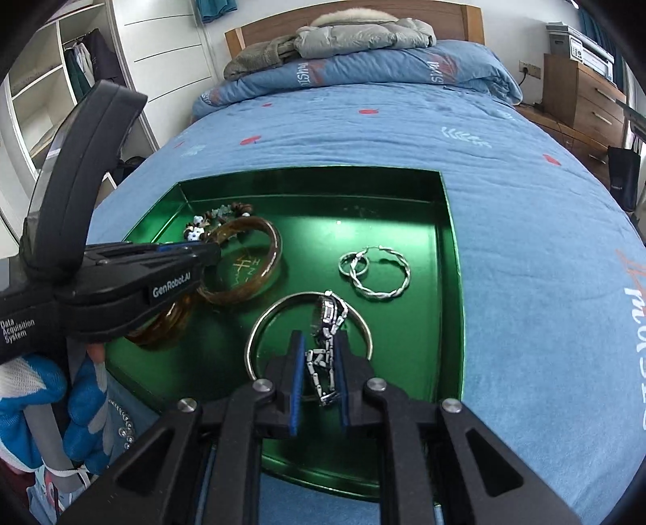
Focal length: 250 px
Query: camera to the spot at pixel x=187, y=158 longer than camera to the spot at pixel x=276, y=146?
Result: yes
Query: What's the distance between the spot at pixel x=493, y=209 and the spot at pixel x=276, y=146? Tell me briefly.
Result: About 12.8 inches apart.
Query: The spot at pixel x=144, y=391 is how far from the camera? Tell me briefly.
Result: Estimated at 5.0 inches.
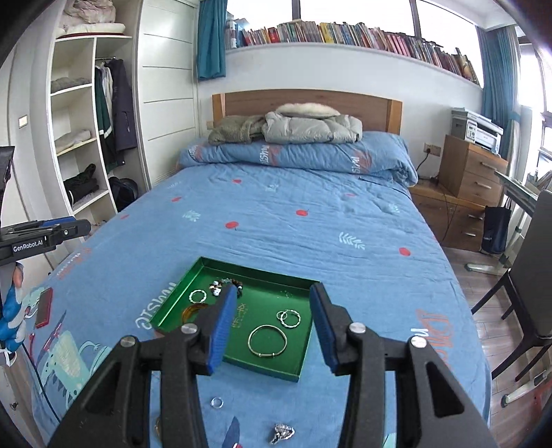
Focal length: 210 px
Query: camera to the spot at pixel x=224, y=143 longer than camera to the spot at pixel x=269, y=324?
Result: yes
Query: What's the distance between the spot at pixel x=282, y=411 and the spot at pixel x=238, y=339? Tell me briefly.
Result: About 6.3 inches apart.
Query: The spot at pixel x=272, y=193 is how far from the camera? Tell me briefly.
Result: Estimated at 36.5 inches.
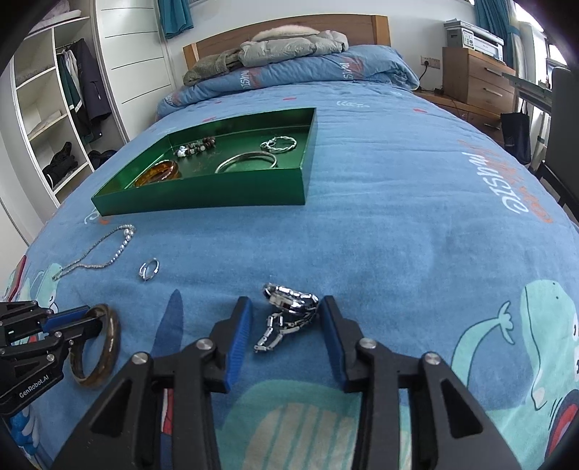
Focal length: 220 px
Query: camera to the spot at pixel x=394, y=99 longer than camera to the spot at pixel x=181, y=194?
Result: yes
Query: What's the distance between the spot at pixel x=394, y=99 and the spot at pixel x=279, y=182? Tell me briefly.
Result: About 24.5 inches apart.
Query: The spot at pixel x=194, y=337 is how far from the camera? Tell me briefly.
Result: Estimated at 4.4 inches.
